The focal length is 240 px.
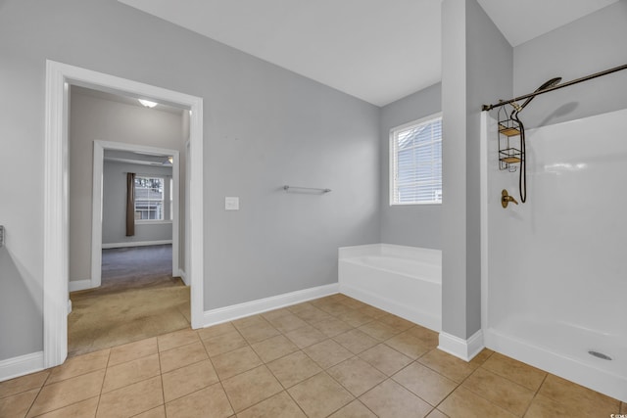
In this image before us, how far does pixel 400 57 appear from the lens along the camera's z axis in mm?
2443

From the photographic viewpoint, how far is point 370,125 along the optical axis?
3451mm

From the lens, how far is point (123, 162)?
23.1 feet

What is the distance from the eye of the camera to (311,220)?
2830 millimetres

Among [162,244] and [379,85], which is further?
[162,244]

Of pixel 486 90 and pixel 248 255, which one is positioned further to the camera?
pixel 248 255

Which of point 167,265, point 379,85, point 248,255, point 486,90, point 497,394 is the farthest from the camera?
point 167,265

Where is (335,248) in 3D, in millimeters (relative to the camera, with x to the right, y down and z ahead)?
(275, 489, 3055)

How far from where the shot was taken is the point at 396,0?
1.79 meters

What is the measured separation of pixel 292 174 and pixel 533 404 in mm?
2409

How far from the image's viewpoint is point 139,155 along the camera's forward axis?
6.54m

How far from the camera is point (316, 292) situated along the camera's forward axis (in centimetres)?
284

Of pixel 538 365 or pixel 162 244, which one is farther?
pixel 162 244

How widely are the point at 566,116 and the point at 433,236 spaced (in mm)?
1569

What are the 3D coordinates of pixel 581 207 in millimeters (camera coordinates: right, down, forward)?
(2003, -15, 1829)

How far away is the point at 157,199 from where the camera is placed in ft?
25.8

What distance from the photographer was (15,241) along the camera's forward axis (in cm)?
149

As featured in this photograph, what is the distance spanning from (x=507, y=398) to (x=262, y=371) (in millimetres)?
1382

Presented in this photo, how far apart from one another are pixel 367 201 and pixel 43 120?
123 inches

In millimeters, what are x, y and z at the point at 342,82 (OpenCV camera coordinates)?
(344, -1506, 2916)

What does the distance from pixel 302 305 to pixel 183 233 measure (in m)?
2.29

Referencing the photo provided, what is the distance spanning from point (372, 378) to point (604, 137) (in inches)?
89.7

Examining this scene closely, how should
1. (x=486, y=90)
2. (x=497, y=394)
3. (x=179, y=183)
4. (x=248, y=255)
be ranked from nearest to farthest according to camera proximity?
(x=497, y=394), (x=486, y=90), (x=248, y=255), (x=179, y=183)
